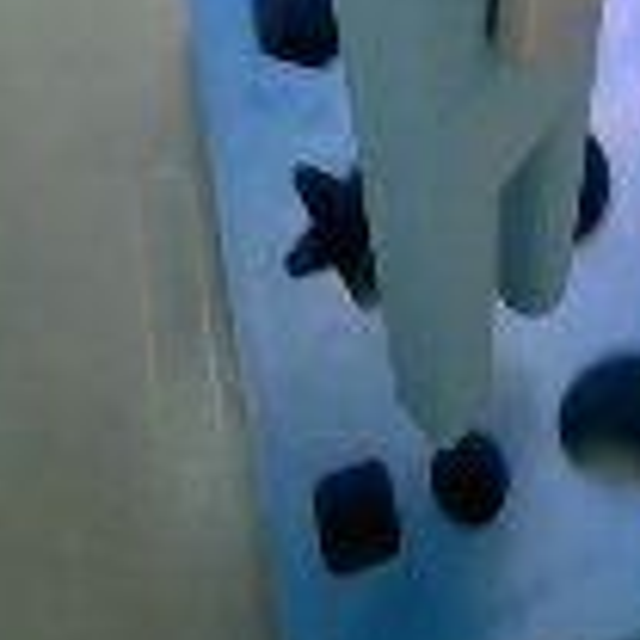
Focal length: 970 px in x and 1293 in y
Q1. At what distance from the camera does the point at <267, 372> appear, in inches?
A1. 11.6

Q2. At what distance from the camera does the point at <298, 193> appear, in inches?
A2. 12.4

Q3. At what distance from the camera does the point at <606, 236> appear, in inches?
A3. 12.0

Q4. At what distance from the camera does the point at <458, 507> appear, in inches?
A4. 12.4

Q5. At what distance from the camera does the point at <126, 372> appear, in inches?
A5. 13.8

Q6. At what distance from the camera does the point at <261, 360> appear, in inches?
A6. 11.6

